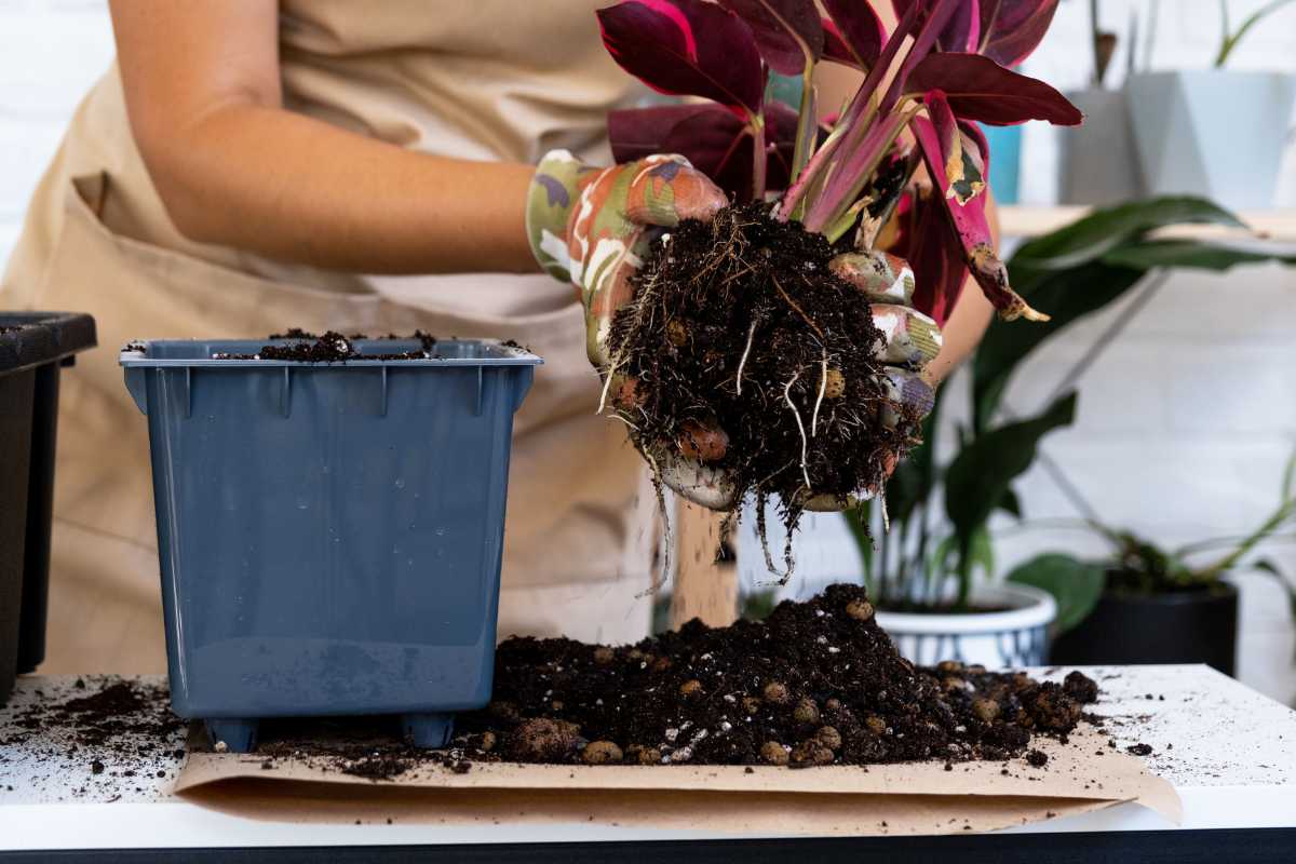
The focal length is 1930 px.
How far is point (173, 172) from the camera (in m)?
0.890
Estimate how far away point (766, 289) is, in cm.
72.8
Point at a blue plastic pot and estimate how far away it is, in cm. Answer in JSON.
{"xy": [331, 530], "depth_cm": 72.1}
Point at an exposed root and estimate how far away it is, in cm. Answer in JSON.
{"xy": [745, 359], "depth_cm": 72.2}
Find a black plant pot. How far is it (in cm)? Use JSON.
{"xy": [1156, 630], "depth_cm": 144.2}
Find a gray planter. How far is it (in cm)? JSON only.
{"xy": [1099, 151], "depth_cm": 140.7}
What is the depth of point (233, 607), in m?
0.719
